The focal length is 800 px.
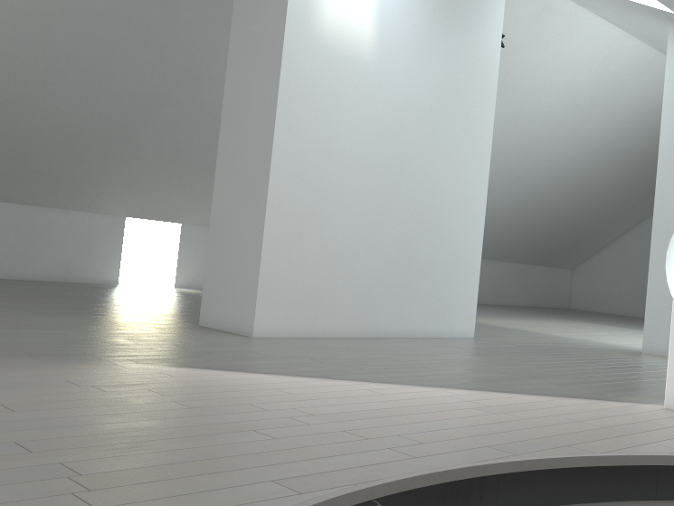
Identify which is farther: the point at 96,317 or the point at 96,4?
the point at 96,4

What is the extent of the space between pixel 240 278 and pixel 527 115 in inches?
284

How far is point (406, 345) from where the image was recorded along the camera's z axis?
252 inches

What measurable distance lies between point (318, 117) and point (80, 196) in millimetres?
4929

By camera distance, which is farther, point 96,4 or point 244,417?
point 96,4

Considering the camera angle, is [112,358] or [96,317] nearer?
[112,358]

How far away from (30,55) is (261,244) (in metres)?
3.63

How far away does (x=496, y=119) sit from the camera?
11.7 metres

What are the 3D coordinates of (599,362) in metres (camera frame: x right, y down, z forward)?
(2.14, 0.89, 6.47)

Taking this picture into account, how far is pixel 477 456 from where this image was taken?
2774mm

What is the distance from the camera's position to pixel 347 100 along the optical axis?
6.40 m

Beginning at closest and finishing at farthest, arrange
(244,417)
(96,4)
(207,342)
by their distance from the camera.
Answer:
(244,417) → (207,342) → (96,4)

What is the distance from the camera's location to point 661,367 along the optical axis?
21.4 feet

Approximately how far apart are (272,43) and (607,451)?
13.3 feet

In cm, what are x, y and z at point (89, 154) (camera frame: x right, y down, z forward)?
(-287, -115, 943)

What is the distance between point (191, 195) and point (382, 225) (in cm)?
471

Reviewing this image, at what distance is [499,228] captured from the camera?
15.1 meters

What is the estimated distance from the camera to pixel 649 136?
545 inches

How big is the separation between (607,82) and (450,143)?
5680 mm

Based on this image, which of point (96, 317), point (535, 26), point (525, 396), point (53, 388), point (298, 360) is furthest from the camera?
point (535, 26)

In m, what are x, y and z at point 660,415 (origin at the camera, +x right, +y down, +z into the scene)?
(1.64, 0.83, 4.03)

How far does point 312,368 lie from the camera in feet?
15.0
